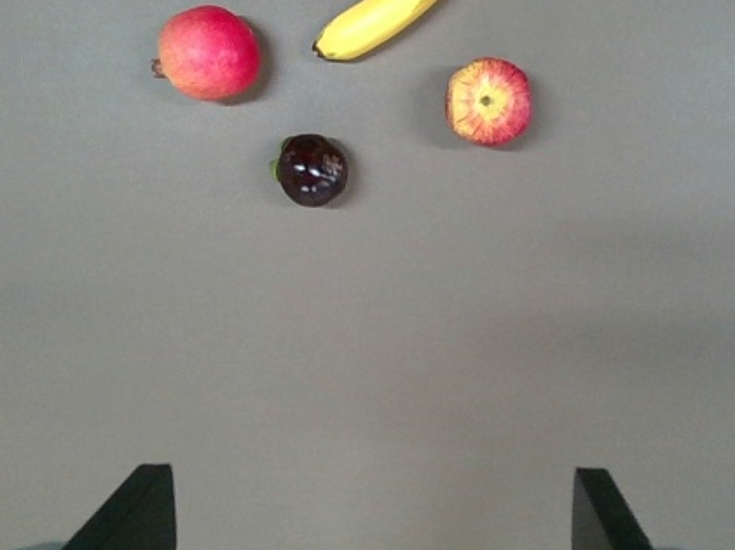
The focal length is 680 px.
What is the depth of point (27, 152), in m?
0.618
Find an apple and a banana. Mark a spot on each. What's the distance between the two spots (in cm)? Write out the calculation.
Apple: pixel (489, 89), depth ~ 52.5 cm
Banana: pixel (397, 4), depth ~ 54.2 cm
Gap across the image ~ 10.3 cm
Depth gap = 54.2 - 52.5 = 1.7 cm
Total distance = sqrt(gap across the image**2 + depth gap**2) = sqrt(10.3**2 + 1.7**2) = 10.4 cm
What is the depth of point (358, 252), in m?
0.615
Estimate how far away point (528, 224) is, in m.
0.602
